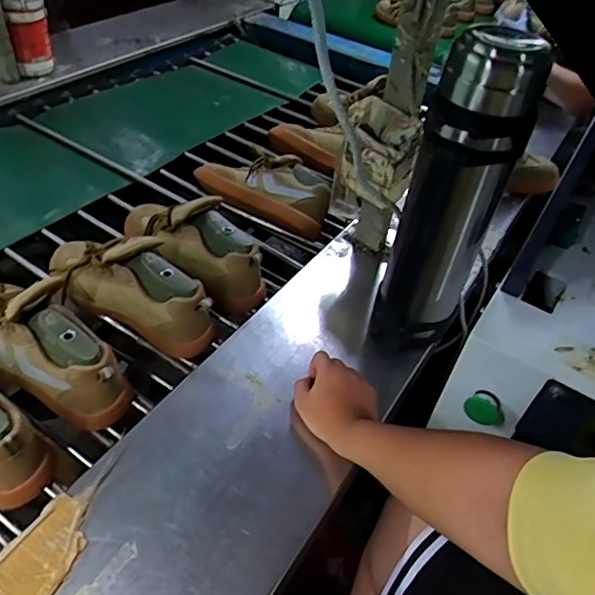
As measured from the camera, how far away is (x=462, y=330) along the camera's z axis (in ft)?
2.926

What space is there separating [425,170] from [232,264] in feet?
1.028

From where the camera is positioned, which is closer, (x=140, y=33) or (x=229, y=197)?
(x=229, y=197)

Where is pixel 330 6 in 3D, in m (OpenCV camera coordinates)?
(0.141, -1.232, 2.268)

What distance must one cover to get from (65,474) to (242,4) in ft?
5.242

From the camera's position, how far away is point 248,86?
1440 mm

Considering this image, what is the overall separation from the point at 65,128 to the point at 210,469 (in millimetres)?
1000

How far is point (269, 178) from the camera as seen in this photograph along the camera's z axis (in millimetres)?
987

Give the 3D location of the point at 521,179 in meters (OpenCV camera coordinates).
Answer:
(0.433, -0.228, 1.033)

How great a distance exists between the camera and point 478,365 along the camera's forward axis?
0.610m

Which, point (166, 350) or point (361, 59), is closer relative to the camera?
point (166, 350)

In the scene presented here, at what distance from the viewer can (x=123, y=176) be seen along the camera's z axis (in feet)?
3.486

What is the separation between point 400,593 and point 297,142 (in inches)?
33.75

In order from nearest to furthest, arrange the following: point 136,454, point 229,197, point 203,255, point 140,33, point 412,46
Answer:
point 136,454
point 412,46
point 203,255
point 229,197
point 140,33

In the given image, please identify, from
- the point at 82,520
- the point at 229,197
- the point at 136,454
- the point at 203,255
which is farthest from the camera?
the point at 229,197

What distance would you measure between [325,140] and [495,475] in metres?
0.833

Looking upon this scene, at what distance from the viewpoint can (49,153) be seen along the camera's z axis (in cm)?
110.3

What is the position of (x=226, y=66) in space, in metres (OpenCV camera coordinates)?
(-0.206, -0.673, 1.557)

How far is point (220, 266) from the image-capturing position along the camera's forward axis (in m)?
0.789

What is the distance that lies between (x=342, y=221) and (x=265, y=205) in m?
0.153

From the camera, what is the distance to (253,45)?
167.3cm

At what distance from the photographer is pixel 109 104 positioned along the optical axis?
1.363m

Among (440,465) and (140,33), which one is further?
(140,33)
